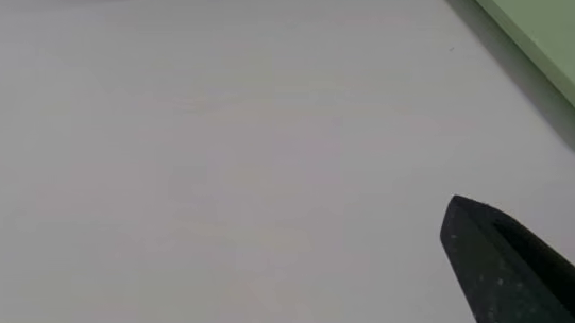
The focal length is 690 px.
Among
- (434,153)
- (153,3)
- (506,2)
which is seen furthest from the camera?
(153,3)

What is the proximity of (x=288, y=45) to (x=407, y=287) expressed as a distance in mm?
169

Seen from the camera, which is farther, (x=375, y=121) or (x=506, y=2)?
(x=506, y=2)

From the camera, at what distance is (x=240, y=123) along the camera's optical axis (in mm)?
313

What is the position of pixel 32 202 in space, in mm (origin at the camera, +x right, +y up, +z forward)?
(-105, -16, 271)

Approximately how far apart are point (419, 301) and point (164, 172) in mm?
115

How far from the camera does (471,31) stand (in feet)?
1.220

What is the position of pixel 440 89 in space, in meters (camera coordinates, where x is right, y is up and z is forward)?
(0.065, 0.031, 0.331)

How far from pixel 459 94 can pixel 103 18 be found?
0.202 metres

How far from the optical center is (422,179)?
283 millimetres

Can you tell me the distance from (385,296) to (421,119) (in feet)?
0.338

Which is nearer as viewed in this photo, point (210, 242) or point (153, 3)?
point (210, 242)

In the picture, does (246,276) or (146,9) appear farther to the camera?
(146,9)

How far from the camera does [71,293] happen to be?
0.761 ft

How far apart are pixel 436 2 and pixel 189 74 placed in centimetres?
14.1

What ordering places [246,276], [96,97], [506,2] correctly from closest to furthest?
1. [246,276]
2. [96,97]
3. [506,2]

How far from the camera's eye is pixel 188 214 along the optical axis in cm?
26.6

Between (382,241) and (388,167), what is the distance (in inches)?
1.70

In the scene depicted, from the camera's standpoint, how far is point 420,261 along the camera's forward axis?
0.812ft

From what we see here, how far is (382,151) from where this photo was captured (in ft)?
0.973

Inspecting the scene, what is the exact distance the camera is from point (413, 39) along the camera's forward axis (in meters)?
0.368

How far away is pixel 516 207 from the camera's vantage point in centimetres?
27.0

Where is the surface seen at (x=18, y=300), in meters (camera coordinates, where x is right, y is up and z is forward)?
(-0.095, -0.049, 0.229)
